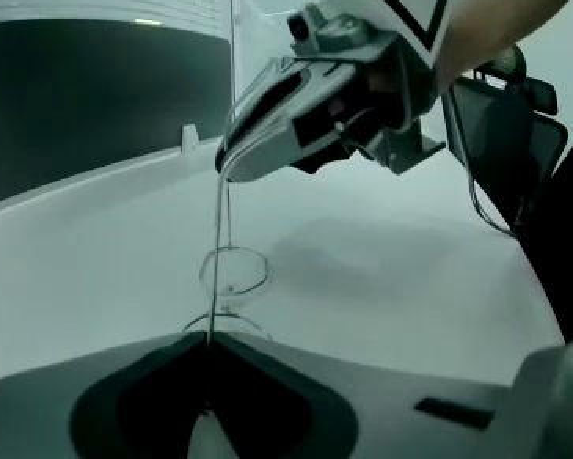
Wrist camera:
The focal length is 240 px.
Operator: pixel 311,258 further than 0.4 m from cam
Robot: no
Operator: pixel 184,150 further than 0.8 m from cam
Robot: no
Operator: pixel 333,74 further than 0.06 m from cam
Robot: yes
